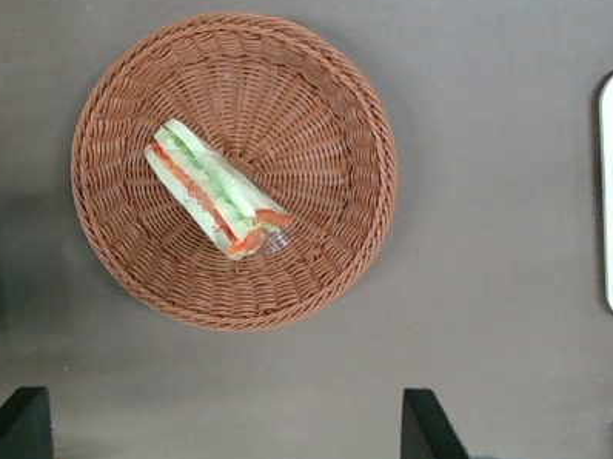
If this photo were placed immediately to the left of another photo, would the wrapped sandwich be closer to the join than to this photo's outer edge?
No
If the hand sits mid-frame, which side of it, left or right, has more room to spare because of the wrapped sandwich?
Right
